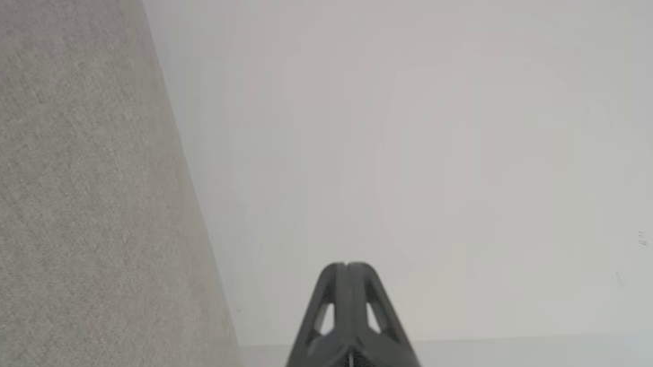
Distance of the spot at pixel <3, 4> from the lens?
The depth is 18.2 cm.

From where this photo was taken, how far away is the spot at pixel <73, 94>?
It's roughly 22.1 cm from the lens.

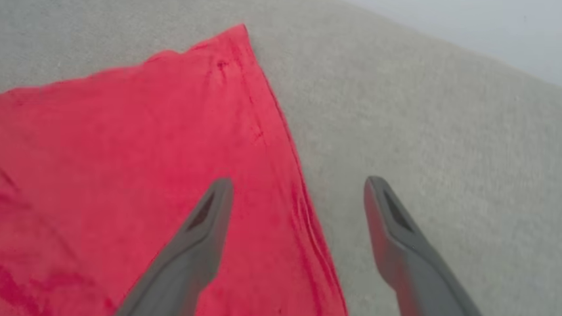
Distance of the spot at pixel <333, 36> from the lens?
The depth is 29.5 cm.

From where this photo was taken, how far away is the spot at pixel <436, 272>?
It's roughly 7.1 cm from the lens.

